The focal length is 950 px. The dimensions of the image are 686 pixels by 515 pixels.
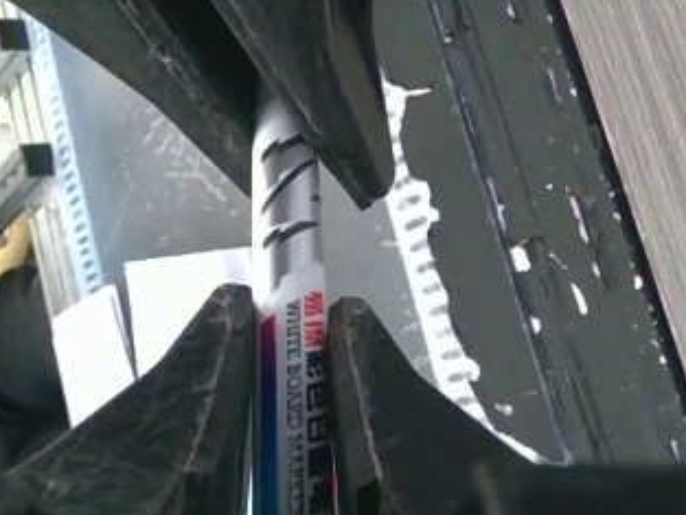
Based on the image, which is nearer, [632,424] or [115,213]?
[632,424]

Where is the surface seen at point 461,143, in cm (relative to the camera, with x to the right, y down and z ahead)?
(5.4, -5.3, 44.0)

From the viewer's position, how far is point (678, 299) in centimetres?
36.9

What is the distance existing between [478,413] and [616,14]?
0.632 feet

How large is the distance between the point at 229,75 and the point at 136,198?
0.579 meters

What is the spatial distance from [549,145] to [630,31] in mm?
59

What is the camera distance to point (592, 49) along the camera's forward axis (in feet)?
1.253

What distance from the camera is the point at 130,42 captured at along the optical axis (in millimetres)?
122

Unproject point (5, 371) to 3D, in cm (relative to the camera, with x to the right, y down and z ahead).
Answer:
(-37.1, 12.4, 103.8)

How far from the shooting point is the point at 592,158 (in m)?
0.388

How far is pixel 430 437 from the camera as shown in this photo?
0.089m

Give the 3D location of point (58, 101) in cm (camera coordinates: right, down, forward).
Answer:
(-23.9, -13.1, 77.9)

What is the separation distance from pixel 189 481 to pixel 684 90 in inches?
12.67

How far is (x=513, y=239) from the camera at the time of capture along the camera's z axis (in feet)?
1.395

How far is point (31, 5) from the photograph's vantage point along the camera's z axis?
114 millimetres

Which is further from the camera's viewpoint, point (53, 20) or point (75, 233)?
point (75, 233)

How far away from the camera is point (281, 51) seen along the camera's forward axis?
123mm

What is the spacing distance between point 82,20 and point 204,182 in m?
0.505

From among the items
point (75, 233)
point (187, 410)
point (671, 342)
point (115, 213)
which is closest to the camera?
point (187, 410)

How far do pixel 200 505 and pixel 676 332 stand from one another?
12.89 inches

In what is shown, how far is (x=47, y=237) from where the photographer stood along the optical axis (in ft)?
2.707

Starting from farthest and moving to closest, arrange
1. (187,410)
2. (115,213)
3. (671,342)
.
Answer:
(115,213) > (671,342) > (187,410)

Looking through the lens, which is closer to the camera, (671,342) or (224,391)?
(224,391)
